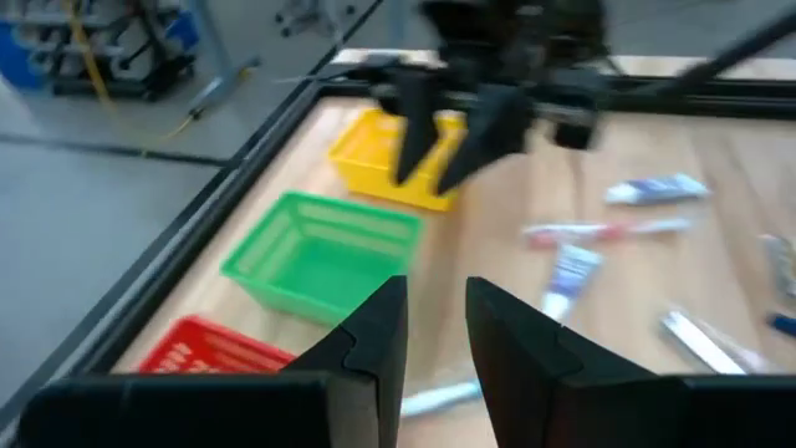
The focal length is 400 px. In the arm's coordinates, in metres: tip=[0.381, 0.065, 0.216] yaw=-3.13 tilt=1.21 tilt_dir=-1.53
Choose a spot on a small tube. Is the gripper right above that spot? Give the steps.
Small tube: pixel (578, 260)
Where the gripper would land: below the image
Gap right in the image ≈ 0.139 m
Gap up in the image ≈ 0.194 m
Image right, in the arm's axes = (cos(yaw), sin(yaw)) = (cos(-3.13), sin(-3.13)) = (-1.000, -0.012)
Image up, in the arm's axes = (-sin(yaw), cos(yaw)) = (0.012, -1.000)
Move = gap right × image right + gap up × image up = 0.139 × (-1.000, -0.012) + 0.194 × (0.012, -1.000) = (-0.137, -0.196) m
Goal = tip + move = (0.381, 0.065) + (-0.137, -0.196) = (0.244, -0.131) m
Length of the move = √((-0.137)² + (-0.196)²) = 0.239 m
Lined up (within 0.02 m)? 0.239 ≥ 0.02, so no
